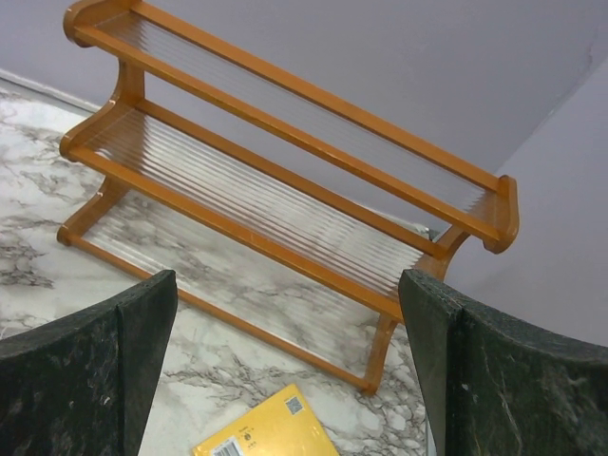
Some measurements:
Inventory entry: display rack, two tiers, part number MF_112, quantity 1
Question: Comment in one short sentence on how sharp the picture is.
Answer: The picture is fairly clear, though a little soft in fine detail.

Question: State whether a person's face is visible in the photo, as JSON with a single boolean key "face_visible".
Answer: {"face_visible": false}

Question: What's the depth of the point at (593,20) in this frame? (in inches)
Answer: 18.6

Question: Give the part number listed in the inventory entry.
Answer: MF_112

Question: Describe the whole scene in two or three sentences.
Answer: A brown-framed rack with clear, ribbed panels stands on a white marble-patterned surface against a plain grey backdrop. A flat yellow item with black-and-white printed codes lies in front of it. Two dark gripper fingers reach in from the lower left and lower right.

